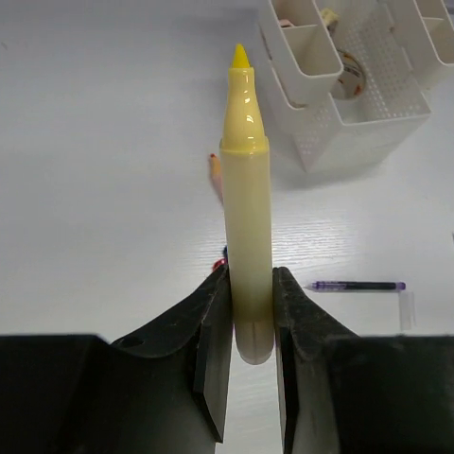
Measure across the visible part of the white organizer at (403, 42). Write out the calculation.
Real size ≈ 19.0 cm
Edge pixels: (262, 85), (432, 85)
Size in pixels = 432 − 262 = 170 px
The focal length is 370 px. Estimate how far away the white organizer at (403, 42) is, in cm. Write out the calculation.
Distance from the camera = focal length × real size / size in pixels = 370 × 19.0 / 170 = 41.4 cm
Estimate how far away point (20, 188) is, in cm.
35.4
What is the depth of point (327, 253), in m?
0.420
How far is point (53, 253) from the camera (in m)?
0.342
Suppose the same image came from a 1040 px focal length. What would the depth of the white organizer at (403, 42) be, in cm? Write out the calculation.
Distance from the camera = focal length × real size / size in pixels = 1040 × 19.0 / 170 = 116.2 cm
